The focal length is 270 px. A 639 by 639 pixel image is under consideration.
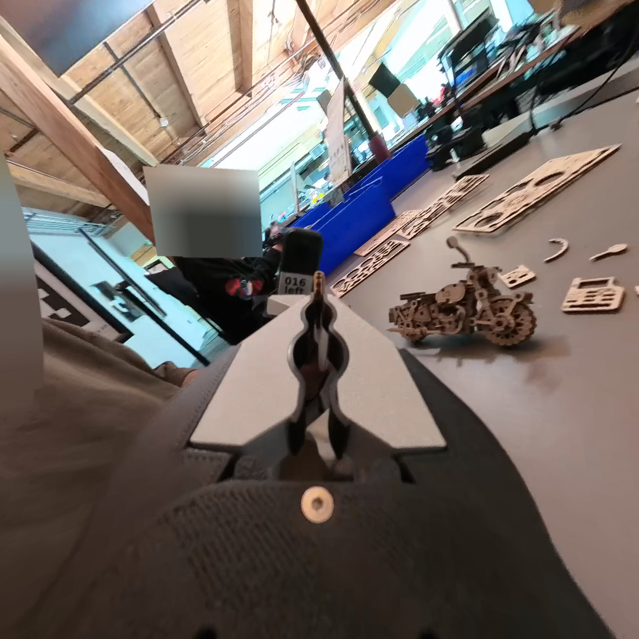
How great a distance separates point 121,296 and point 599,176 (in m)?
5.671

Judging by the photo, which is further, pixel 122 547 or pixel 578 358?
pixel 578 358

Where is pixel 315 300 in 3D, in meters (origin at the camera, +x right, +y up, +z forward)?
(-0.002, 0.009, 0.127)

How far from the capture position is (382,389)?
0.078 metres

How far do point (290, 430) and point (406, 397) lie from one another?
0.034 meters

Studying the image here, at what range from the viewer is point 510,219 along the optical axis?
32.7cm

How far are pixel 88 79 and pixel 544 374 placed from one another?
4988 mm

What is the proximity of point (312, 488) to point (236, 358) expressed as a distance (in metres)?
0.050

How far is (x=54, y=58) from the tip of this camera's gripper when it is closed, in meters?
2.704

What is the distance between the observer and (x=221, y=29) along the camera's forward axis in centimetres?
387.2

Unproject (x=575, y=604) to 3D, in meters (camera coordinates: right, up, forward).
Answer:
(0.040, -0.045, 0.042)

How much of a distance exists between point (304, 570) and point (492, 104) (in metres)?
2.667

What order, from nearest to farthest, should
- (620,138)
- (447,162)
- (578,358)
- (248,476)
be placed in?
(248,476), (578,358), (620,138), (447,162)

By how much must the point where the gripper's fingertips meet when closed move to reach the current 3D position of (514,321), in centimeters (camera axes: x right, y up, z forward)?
(14.1, -1.6, 4.1)

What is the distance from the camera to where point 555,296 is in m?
0.212

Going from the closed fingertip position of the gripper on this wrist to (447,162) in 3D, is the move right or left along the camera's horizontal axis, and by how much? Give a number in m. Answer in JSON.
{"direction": "right", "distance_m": 0.373}

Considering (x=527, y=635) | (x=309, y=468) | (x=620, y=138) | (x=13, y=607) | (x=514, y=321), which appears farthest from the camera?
(x=620, y=138)

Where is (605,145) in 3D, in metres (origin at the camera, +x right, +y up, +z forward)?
(0.358, 0.217, 0.335)

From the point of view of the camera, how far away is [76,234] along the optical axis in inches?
187.81

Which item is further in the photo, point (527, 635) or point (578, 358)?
point (578, 358)

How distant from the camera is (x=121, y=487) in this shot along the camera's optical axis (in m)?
0.056

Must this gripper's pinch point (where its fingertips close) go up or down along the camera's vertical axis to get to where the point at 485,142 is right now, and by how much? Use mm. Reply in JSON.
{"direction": "up", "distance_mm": 444}

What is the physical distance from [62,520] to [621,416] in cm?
31.0

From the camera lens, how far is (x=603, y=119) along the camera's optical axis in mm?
393

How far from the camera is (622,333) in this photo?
16.2 cm

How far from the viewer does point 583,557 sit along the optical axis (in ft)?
0.358

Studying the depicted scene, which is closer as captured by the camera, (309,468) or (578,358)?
(578,358)
